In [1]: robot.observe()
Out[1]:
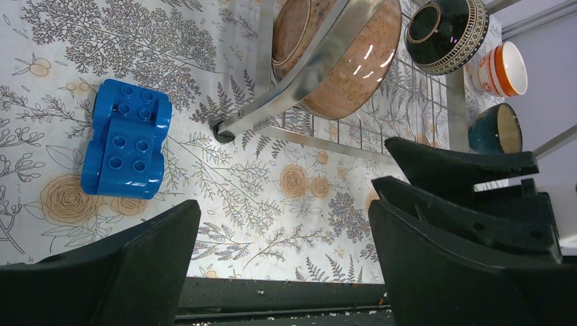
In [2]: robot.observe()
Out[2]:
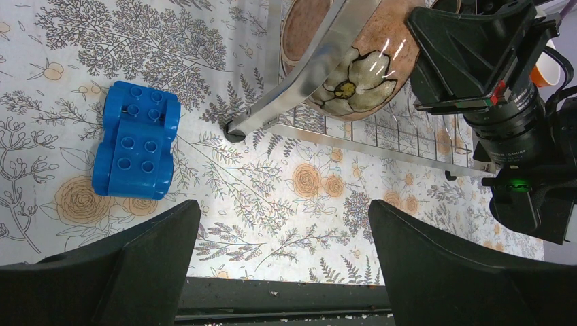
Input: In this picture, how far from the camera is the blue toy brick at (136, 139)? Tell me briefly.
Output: Somewhere near 0.224 m.
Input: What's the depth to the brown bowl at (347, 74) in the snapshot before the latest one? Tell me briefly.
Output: Depth: 0.224 m.
